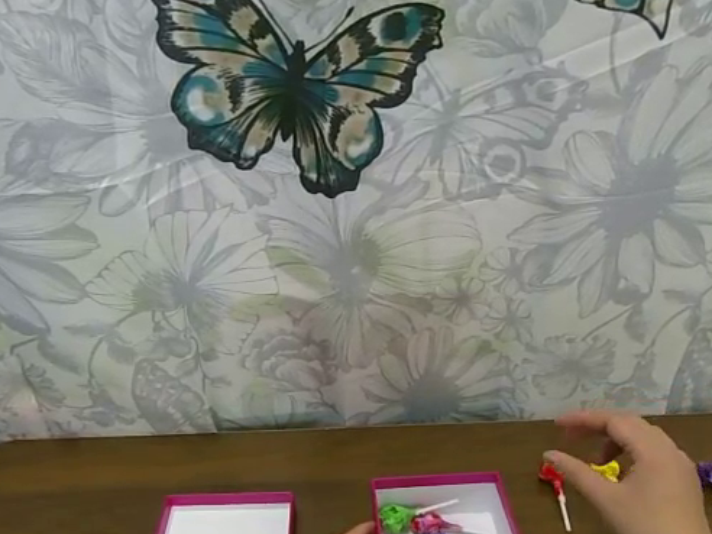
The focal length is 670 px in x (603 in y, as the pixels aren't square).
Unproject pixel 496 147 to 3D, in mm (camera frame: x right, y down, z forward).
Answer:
(121, -113, 595)

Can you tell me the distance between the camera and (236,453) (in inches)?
27.67

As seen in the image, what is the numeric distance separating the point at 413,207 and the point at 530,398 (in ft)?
0.93

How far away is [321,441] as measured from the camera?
703mm

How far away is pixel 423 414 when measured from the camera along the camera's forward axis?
0.76 meters

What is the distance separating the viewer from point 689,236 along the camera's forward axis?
2.079ft

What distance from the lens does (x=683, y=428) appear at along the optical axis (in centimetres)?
74.6

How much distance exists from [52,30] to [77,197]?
0.14m

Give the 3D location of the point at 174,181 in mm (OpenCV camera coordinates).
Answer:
(-159, -81, 589)

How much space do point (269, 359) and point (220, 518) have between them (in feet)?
0.64

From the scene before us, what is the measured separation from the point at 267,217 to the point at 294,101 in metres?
0.13

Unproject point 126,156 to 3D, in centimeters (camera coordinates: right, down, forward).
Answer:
(-18.8, -10.0, 55.5)

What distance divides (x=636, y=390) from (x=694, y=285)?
0.471ft

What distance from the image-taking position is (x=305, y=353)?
2.320 ft

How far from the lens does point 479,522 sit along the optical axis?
59.8 centimetres

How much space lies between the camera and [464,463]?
675 mm

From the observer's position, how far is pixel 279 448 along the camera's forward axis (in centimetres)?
70.0
